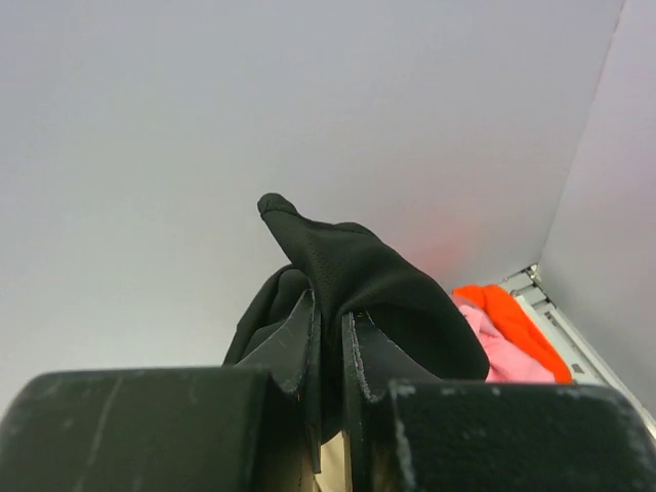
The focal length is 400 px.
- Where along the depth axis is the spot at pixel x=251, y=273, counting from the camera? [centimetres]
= 40.5
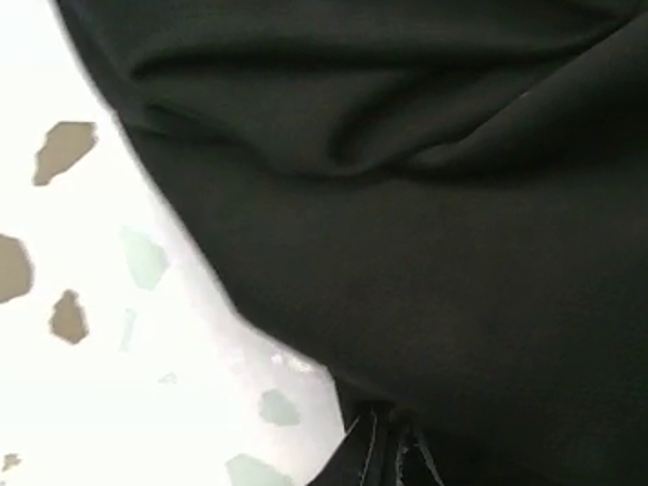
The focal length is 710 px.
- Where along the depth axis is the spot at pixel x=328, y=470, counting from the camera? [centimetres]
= 11.0
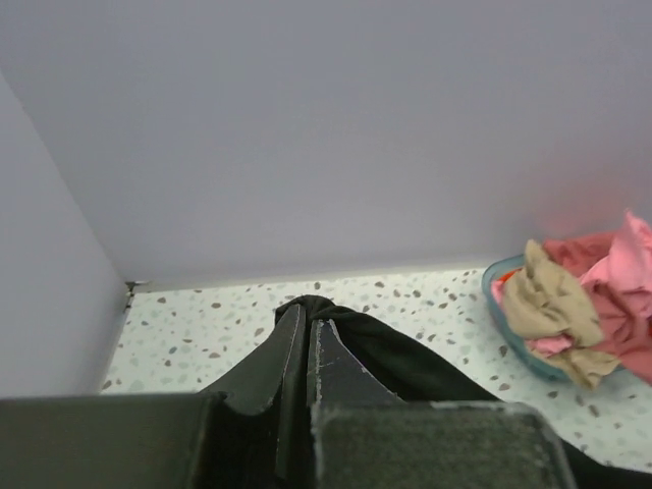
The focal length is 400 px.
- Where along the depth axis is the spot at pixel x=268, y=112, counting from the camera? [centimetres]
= 61.5
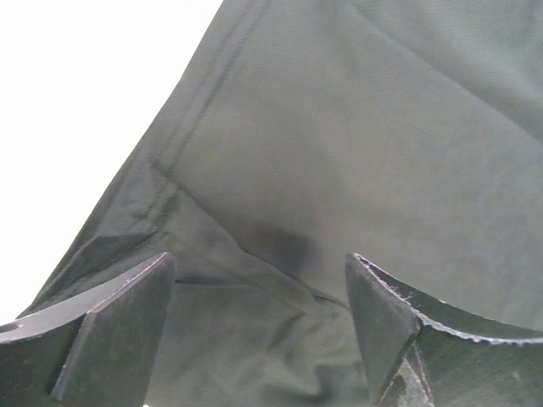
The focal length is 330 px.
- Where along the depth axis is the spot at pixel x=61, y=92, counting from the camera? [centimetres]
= 15.6
